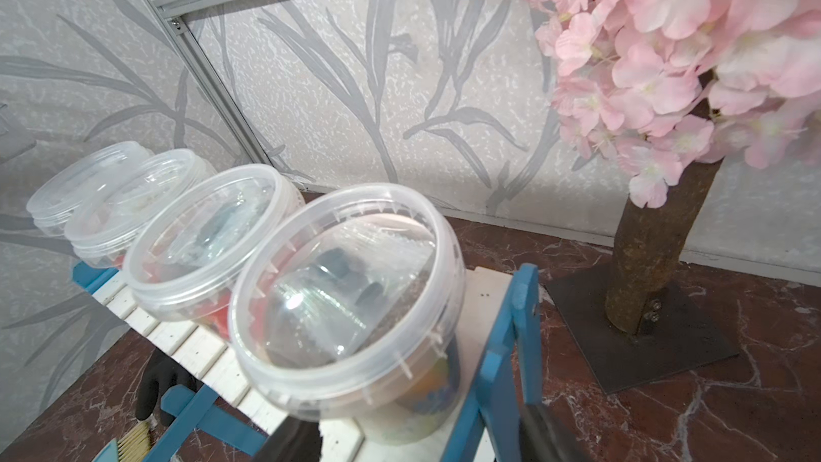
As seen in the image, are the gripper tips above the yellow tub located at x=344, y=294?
No.
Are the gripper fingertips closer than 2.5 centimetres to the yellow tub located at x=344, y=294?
No.
